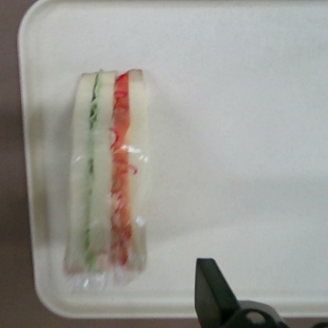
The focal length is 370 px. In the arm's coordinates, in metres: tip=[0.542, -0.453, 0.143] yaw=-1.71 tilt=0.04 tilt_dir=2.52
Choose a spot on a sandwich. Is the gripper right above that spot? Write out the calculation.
Sandwich: at (106, 174)
Going straight down, the gripper lands at: (98, 217)
Gap right in the image ≈ 0.005 m
Gap up in the image ≈ 0.021 m
Image right, in the arm's axes = (cos(yaw), sin(yaw)) = (cos(-1.71), sin(-1.71)) = (-0.139, -0.990)
Image up, in the arm's axes = (-sin(yaw), cos(yaw)) = (0.990, -0.139)
Move = gap right × image right + gap up × image up = 0.005 × (-0.139, -0.990) + 0.021 × (0.990, -0.139) = (0.020, -0.008) m
Goal = tip + move = (0.542, -0.453) + (0.020, -0.008) = (0.562, -0.461) m
Distance to move = √(0.020² + (-0.008)²) = 0.022 m
Lined up (within 0.02 m)? 0.022 ≥ 0.02, so no
